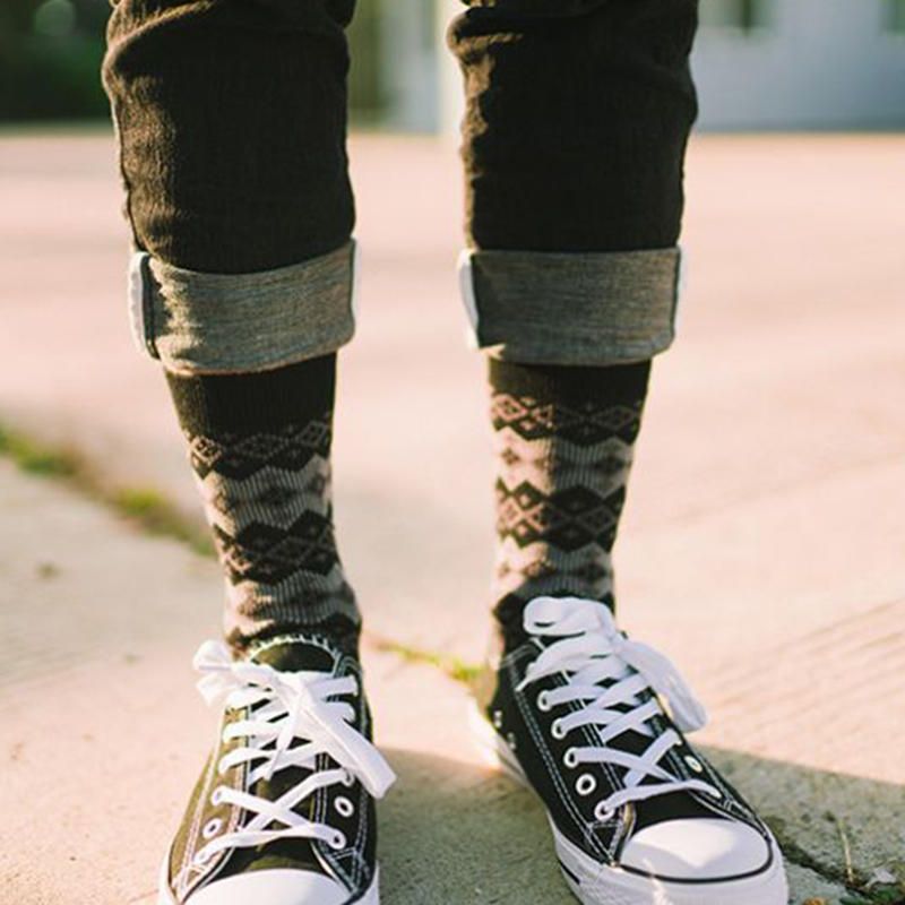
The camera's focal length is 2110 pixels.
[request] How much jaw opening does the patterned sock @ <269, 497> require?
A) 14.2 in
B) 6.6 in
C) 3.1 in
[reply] C) 3.1 in
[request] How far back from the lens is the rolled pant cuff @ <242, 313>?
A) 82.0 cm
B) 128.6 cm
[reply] B) 128.6 cm
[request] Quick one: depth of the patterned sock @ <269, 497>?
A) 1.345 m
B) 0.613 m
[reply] A) 1.345 m
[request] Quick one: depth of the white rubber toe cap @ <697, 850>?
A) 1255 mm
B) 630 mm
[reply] A) 1255 mm
